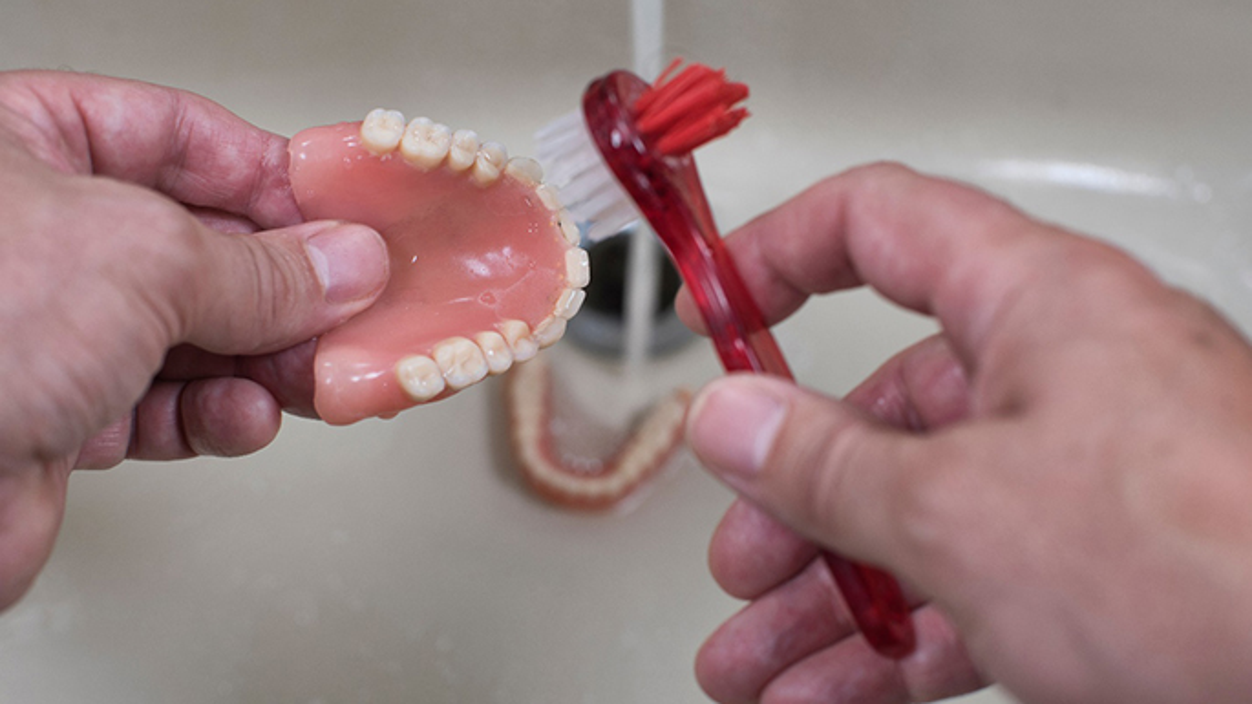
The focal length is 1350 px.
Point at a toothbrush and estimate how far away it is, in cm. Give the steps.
Pixel: (679, 213)
Edge pixels: (607, 75), (898, 657)
Size in pixels = sqrt((898 - 607)^2 + (657 - 75)^2) = 651 px
True size ≈ 14.3 cm
Depth = focal length * true size / size in pixels = 1350 * 14.3 / 651 = 29.7 cm
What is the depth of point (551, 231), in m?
0.311
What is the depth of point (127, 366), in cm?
25.9
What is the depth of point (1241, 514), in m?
0.210
